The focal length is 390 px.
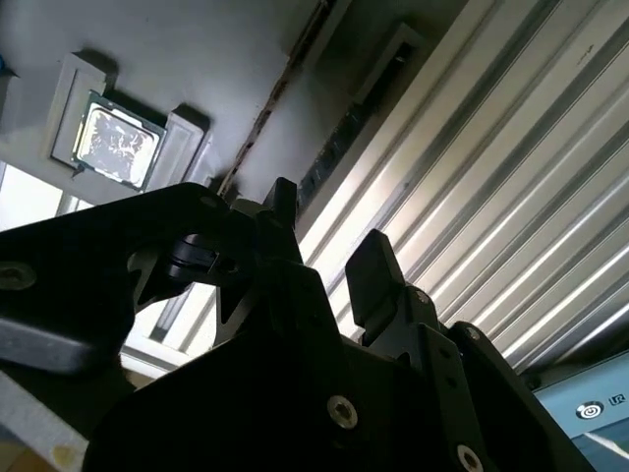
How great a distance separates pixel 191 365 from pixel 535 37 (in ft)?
0.670

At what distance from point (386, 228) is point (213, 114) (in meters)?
0.114

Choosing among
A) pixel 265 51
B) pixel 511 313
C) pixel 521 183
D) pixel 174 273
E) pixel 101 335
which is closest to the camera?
pixel 101 335

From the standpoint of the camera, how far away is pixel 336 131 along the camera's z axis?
19.2 centimetres

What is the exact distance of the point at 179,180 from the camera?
197 mm

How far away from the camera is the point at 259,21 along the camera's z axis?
169 mm

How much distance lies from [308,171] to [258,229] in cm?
10.0

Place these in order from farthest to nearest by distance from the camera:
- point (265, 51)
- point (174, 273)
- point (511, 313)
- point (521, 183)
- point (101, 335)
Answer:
1. point (511, 313)
2. point (521, 183)
3. point (265, 51)
4. point (174, 273)
5. point (101, 335)

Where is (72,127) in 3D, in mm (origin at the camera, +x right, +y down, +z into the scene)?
(-114, -51, 181)

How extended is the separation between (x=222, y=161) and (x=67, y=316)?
0.477 ft

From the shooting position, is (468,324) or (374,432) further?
(468,324)

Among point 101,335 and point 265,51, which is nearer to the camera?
point 101,335

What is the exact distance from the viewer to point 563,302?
0.257m

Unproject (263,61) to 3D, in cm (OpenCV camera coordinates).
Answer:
(-2.3, -8.0, 17.7)

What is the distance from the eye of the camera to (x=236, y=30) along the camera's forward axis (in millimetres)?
171

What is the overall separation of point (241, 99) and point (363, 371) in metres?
0.146

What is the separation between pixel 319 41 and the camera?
171 mm

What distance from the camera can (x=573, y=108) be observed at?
19.7 centimetres

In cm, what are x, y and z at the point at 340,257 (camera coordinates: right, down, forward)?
(1.6, 1.3, 23.8)

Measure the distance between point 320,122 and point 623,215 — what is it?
187mm

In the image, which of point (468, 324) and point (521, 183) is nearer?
point (468, 324)

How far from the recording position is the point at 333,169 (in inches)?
7.88

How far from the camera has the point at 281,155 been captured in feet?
0.652
